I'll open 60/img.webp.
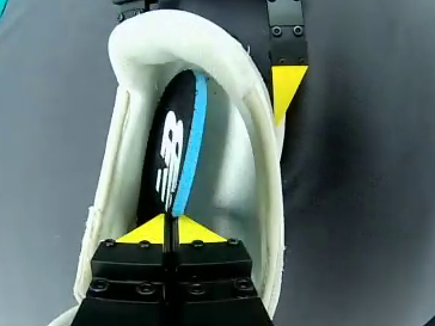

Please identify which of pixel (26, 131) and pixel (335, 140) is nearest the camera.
Between pixel (26, 131) and pixel (335, 140), the one more in the foreground is pixel (335, 140).

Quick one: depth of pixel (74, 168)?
The camera depth at pixel (74, 168) is 0.201 meters.

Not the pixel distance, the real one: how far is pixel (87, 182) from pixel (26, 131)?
Between pixel (87, 182) and pixel (26, 131), the distance is 0.103 meters.

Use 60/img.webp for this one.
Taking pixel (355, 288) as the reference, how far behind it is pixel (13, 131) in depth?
How much farther pixel (13, 131) is than pixel (355, 288) from the camera: 0.053 meters.

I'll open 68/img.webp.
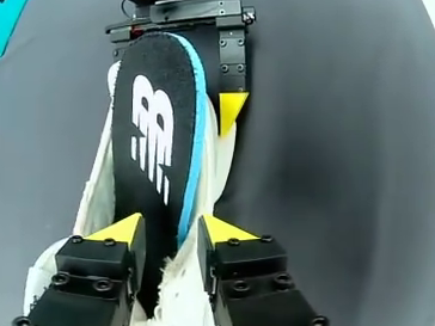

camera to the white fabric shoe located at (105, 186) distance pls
From the viewpoint of this photo, the white fabric shoe located at (105, 186) is 0.152 meters away.

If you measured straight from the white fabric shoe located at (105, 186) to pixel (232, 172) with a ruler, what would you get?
The real-world distance between the white fabric shoe located at (105, 186) and pixel (232, 172) is approximately 0.112 meters.

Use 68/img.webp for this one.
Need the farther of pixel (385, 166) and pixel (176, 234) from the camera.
Looking at pixel (385, 166) and pixel (176, 234), the one further back is pixel (385, 166).

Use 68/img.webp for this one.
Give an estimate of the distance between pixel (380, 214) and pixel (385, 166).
The estimated distance from pixel (385, 166) to pixel (380, 214) is 0.045 meters.

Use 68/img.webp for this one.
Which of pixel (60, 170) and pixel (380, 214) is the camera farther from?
Of pixel (60, 170) and pixel (380, 214), the one farther from the camera is pixel (60, 170).

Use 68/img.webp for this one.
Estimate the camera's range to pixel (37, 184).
The image puts pixel (37, 184) at a depth of 0.246 meters.

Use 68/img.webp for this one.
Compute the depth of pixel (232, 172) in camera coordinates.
The camera sees pixel (232, 172) at a depth of 0.225 meters.

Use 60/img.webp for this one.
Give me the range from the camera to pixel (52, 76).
Pixel (52, 76) is at a depth of 0.206 meters.

